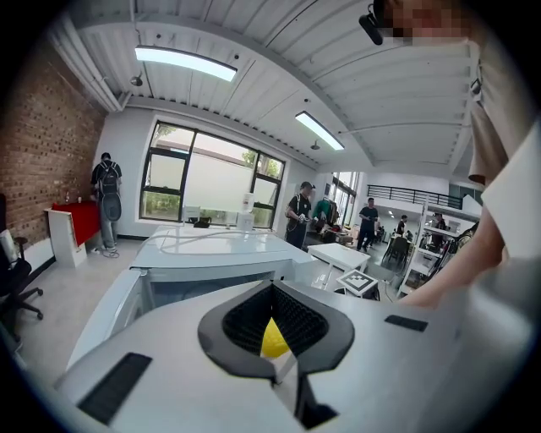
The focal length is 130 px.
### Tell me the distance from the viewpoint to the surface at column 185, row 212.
About 239.4 cm from the camera.

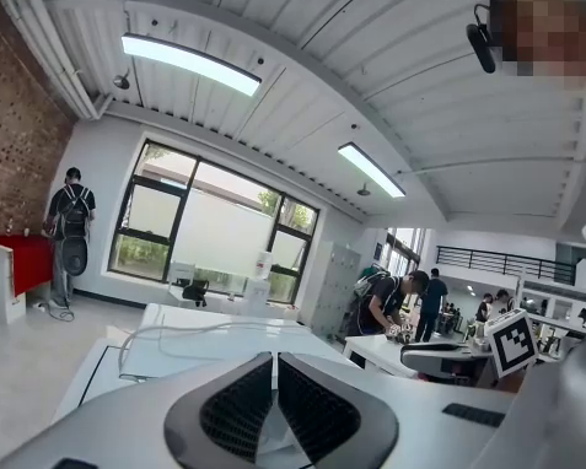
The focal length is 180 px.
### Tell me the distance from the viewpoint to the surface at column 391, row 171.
About 260.3 cm from the camera.

